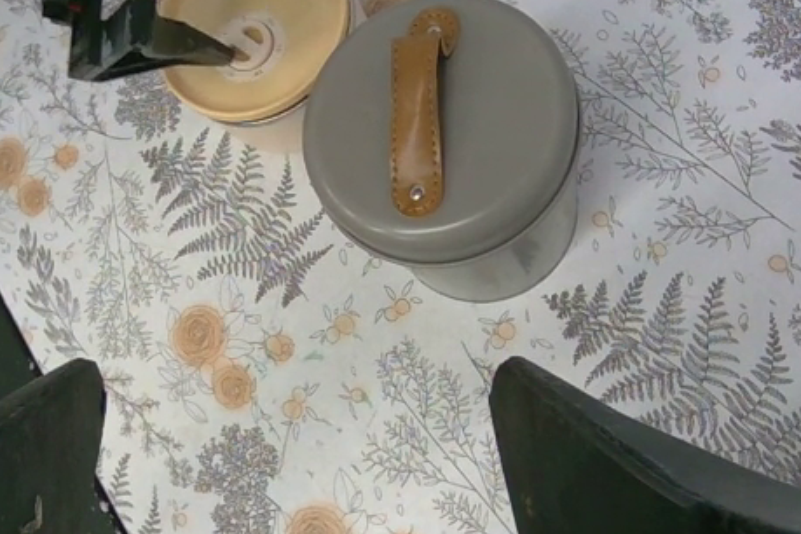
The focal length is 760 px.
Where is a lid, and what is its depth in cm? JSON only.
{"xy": [506, 95], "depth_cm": 27.6}
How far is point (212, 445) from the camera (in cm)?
47.6
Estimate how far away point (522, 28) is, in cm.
28.0
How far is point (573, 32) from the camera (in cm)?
43.4
